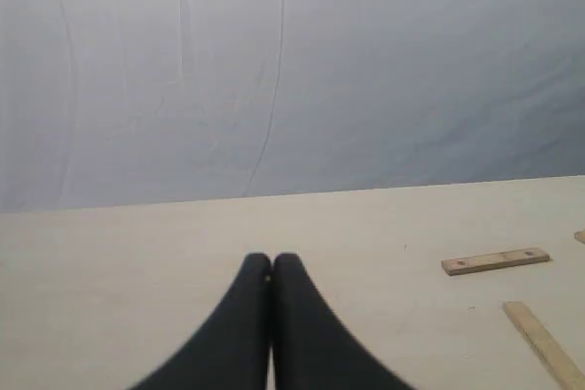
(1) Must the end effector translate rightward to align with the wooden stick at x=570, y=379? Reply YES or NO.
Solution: YES
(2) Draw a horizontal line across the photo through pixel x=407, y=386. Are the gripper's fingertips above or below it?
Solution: above
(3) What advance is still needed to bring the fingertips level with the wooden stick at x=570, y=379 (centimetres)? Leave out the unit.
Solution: 17.9
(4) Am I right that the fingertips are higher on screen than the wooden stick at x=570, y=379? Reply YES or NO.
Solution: YES
